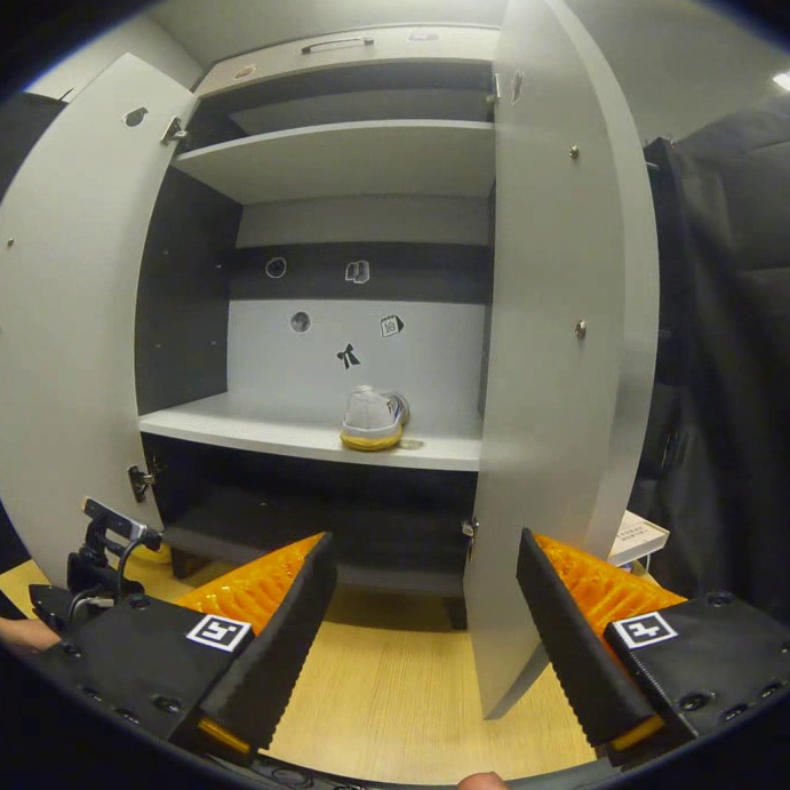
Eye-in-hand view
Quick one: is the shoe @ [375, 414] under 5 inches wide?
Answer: yes
